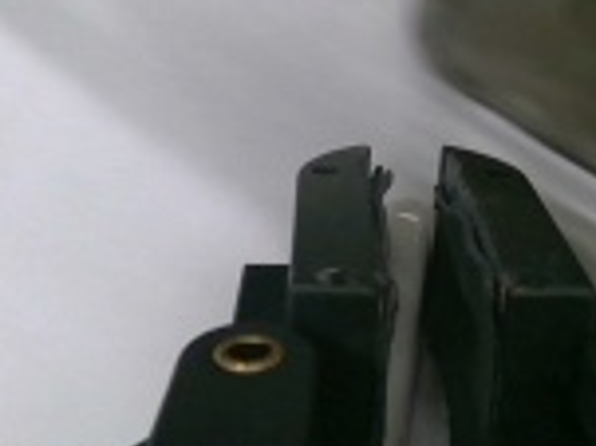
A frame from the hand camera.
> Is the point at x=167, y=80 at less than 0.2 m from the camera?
Yes.
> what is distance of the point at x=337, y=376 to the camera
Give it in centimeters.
7.3 cm.
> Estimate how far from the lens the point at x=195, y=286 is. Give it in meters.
0.113 m.
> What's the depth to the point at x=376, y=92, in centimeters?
12.1 cm.
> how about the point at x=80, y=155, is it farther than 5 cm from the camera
Yes.
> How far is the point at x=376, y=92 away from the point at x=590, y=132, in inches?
1.2 in.
